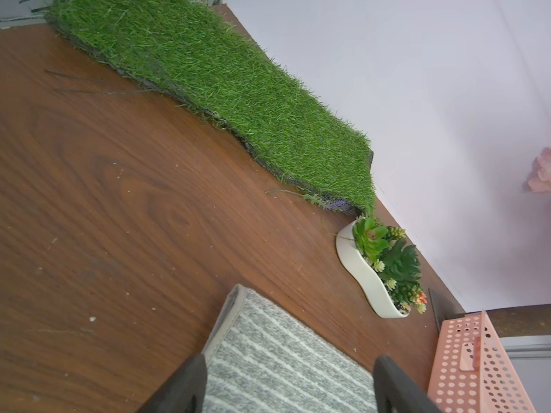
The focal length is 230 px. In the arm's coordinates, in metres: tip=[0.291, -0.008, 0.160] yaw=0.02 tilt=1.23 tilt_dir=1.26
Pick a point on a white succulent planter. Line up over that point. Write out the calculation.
White succulent planter: at (365, 275)
Spot straight below the gripper: (166, 384)
Offset right in the picture ≈ 0.237 m
Offset up in the picture ≈ 0.139 m
Picture right, in the arm's axes = (cos(yaw), sin(yaw)) = (cos(0.02), sin(0.02)) = (1.000, 0.020)
Picture up, in the arm's axes = (-sin(yaw), cos(yaw)) = (-0.020, 1.000)
Move = offset right · picture right + offset up · picture up = 0.237 · (1.000, 0.020) + 0.139 · (-0.020, 1.000) = (0.234, 0.144) m
New position = tip + move = (0.291, -0.008) + (0.234, 0.144) = (0.525, 0.136) m
Distance to move = √(0.234² + 0.144²) = 0.275 m
Lined up to begin with (within 0.02 m)? 0.275 ≥ 0.02, so no
